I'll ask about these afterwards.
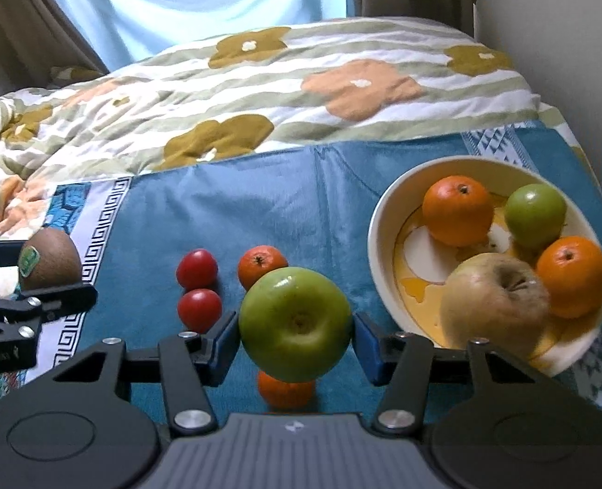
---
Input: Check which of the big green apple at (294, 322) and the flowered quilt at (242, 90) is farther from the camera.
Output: the flowered quilt
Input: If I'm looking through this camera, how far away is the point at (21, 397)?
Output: 5 centimetres
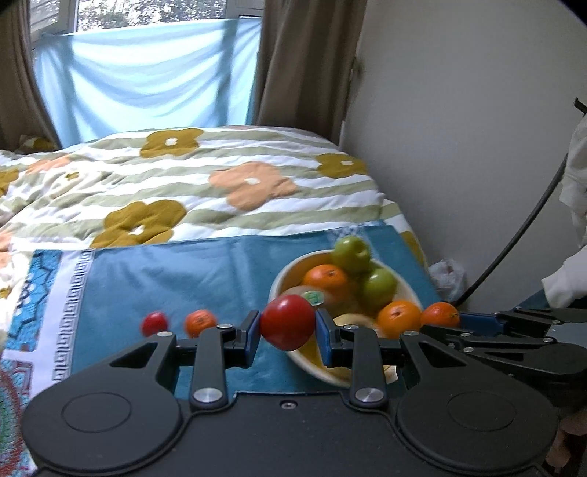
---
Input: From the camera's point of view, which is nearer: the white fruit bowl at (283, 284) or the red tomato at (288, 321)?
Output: the red tomato
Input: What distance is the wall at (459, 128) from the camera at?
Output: 74 centimetres
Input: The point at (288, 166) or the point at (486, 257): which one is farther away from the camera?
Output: the point at (288, 166)
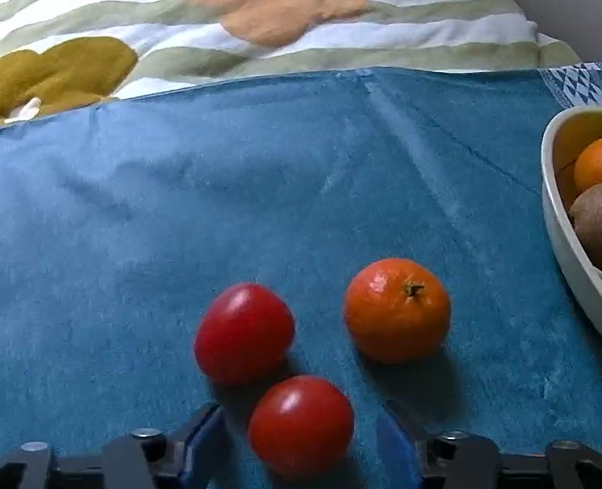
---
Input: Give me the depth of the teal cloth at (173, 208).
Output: 21 centimetres
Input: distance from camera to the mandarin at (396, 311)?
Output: 17 centimetres
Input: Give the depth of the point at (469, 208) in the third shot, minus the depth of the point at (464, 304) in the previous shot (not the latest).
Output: -58 centimetres
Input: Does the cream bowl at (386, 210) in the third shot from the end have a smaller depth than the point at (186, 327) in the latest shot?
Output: no
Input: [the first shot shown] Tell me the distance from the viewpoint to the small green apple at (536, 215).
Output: 22 centimetres
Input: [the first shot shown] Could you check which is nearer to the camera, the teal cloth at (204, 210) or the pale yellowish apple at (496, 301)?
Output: the pale yellowish apple
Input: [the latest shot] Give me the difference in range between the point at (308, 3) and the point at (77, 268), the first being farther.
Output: 52 centimetres
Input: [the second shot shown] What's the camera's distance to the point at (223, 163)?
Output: 95 centimetres
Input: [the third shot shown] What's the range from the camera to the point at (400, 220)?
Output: 23 centimetres
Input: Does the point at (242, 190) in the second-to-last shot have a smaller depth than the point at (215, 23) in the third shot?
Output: no
